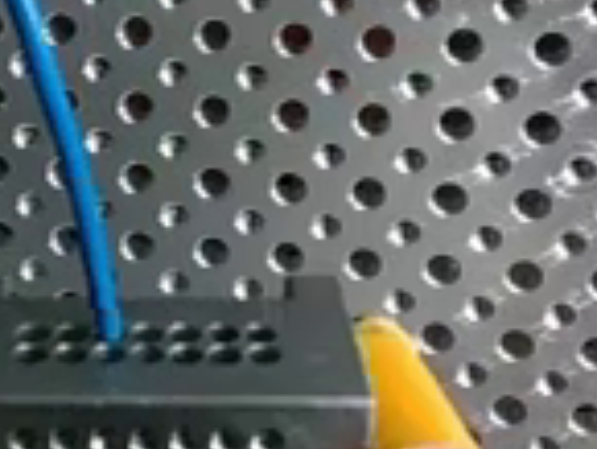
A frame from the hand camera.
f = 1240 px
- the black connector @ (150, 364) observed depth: 11 cm
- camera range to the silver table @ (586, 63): 31 cm
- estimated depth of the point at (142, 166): 33 cm
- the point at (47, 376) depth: 11 cm
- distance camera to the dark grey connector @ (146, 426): 11 cm
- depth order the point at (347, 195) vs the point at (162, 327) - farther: the point at (347, 195)
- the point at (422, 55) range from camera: 31 cm
